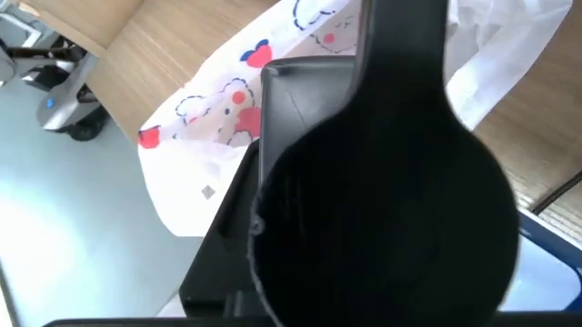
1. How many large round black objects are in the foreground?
One
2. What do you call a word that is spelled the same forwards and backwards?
It is called a palindrome.
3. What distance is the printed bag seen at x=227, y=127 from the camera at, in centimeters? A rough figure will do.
34 cm.
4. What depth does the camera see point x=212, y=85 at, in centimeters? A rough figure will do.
28 cm.
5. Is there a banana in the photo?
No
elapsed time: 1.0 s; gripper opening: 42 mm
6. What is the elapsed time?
The elapsed time is 1.0 s.
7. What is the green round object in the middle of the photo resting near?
The round object is black, not green.
